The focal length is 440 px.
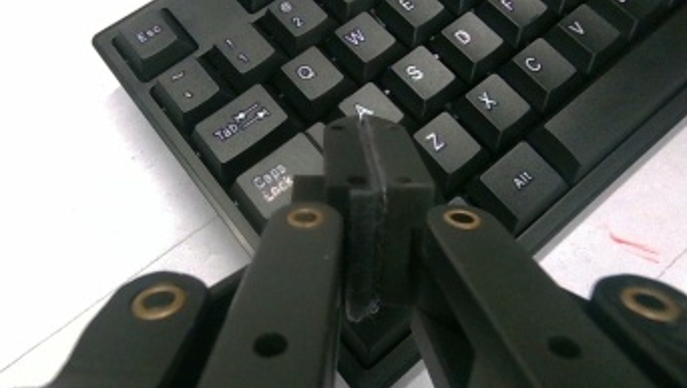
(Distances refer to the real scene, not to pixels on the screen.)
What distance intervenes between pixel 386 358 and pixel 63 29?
0.152m

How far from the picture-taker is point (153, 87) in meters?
0.120

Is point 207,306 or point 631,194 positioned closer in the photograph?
point 207,306

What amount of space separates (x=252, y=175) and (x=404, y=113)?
0.147ft

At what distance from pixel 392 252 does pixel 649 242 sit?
8.7 cm

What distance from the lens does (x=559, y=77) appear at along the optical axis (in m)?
0.121

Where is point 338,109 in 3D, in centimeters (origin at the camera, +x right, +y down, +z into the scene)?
(-0.1, -2.2, 11.6)

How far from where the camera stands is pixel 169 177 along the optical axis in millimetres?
130

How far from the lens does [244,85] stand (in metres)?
0.120

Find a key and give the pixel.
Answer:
[362,111]

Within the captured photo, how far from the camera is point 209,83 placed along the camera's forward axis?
0.118 m

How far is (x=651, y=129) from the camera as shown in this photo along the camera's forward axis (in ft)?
0.401

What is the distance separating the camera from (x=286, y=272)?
6.4 cm

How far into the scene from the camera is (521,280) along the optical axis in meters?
0.063

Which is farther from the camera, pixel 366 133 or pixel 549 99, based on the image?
pixel 549 99

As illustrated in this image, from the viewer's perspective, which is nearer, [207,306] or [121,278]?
[207,306]

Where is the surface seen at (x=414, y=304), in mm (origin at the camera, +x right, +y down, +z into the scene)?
(14, 22, 87)

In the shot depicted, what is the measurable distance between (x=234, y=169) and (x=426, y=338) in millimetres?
63
